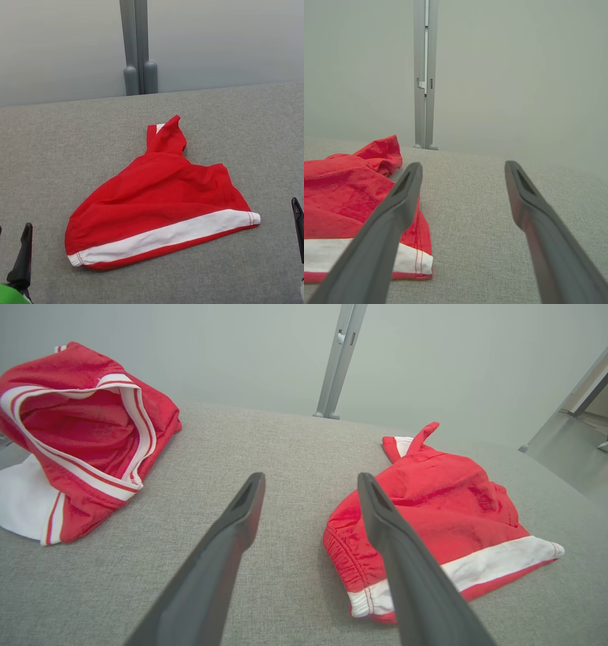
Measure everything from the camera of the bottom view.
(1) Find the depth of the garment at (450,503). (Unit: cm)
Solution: about 27.5 centimetres
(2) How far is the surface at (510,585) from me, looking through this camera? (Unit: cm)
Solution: about 25.2 centimetres
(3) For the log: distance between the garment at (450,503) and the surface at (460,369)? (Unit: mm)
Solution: about 734 millimetres
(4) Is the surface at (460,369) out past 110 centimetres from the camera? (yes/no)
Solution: no
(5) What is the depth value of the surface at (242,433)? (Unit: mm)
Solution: about 370 millimetres
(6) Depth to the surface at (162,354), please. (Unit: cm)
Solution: about 64.9 centimetres
